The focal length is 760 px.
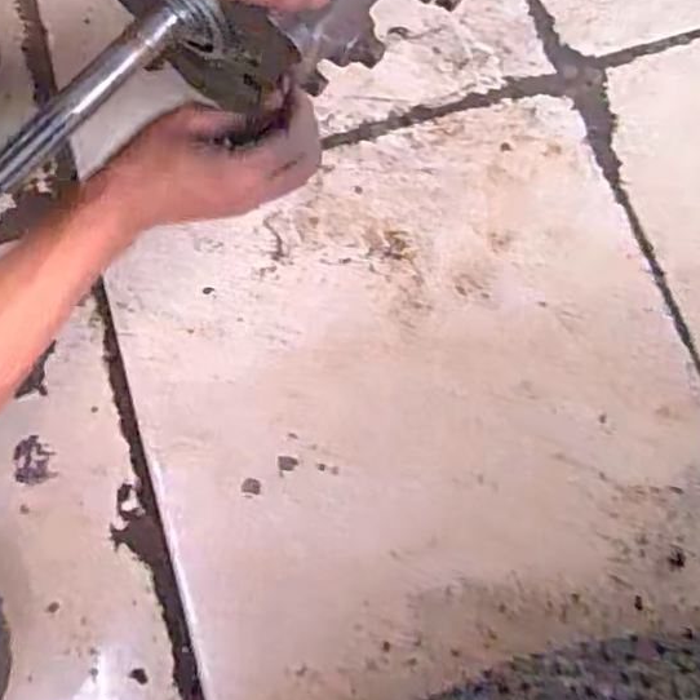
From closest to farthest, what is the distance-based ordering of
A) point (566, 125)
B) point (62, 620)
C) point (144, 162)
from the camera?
point (144, 162) < point (62, 620) < point (566, 125)

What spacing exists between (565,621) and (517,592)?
1.40 inches

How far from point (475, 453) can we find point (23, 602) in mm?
318

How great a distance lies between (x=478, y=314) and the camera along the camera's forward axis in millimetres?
582

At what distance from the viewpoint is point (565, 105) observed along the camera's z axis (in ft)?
1.969

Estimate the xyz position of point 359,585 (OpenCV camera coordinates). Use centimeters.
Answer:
(0.4, 14.9, 56.4)

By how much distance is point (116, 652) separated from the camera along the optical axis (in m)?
0.544

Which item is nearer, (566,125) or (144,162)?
(144,162)

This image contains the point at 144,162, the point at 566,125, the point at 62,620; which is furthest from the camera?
the point at 566,125

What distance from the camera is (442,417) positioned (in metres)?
0.572

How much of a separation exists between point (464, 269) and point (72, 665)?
0.375m

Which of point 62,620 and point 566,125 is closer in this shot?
point 62,620

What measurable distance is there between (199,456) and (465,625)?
20.8cm

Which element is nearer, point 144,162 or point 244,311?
point 144,162

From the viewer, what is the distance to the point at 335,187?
576 millimetres

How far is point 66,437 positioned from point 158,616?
13.2cm

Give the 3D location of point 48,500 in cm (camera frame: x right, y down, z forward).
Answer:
(-20.8, 9.7, 54.4)

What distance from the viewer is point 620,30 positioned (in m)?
0.611

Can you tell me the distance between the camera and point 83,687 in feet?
1.767

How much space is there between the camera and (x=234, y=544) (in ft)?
1.828

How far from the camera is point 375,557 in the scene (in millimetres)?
565

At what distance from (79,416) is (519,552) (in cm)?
31.8

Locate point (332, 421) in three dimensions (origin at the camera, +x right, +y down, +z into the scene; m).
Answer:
(-0.014, 0.044, 0.562)
